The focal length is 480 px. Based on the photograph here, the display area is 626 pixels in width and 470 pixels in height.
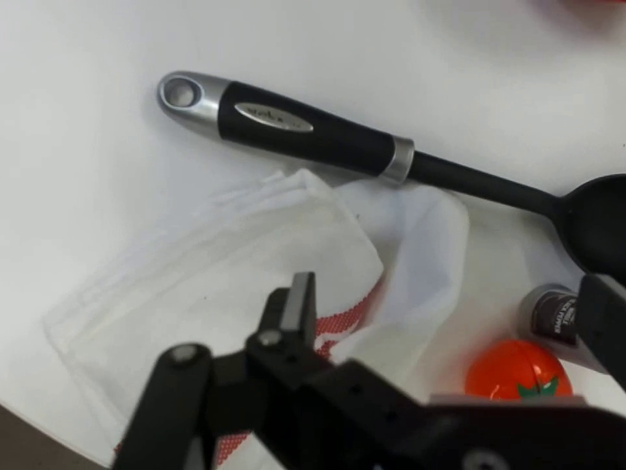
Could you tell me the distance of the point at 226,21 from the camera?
0.253 metres

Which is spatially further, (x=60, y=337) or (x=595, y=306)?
(x=60, y=337)

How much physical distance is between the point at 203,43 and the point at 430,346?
0.213 metres

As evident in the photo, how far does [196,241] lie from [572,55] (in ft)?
0.834

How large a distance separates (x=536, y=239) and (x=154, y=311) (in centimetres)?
23.0

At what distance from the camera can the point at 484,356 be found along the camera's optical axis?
264mm

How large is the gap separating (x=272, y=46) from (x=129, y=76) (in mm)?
74

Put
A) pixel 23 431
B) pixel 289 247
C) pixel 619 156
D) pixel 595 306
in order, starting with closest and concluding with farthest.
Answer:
pixel 595 306, pixel 289 247, pixel 619 156, pixel 23 431

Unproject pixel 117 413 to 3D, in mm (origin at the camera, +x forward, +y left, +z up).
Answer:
(255, 100, -92)

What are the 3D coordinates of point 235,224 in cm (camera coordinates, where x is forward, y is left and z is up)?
(25.5, 4.0, 0.5)

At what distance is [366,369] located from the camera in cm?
9.7

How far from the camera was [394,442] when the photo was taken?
0.078 meters

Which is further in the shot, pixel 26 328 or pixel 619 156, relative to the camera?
pixel 619 156

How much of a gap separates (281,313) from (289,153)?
129mm

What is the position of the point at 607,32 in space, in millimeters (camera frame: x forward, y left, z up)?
(291, -188, 130)

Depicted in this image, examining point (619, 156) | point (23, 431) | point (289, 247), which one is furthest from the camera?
point (23, 431)

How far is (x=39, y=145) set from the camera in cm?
24.9

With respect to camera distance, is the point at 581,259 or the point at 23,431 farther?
the point at 23,431

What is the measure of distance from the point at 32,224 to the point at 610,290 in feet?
0.836

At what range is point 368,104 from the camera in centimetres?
27.1

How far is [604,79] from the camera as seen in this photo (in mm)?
293

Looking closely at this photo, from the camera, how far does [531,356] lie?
245mm

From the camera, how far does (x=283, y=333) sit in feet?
0.388
